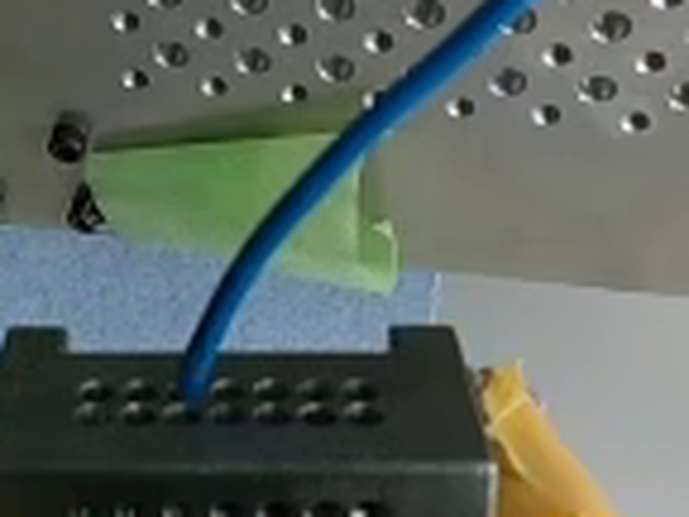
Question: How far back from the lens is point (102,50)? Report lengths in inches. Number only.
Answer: 14.1

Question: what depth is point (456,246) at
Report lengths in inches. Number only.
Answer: 16.1

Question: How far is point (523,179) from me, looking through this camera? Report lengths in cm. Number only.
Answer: 38.3

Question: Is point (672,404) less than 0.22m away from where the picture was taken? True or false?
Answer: False

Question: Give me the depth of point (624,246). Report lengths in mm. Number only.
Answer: 400

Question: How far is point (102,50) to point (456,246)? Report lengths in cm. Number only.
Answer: 11.6

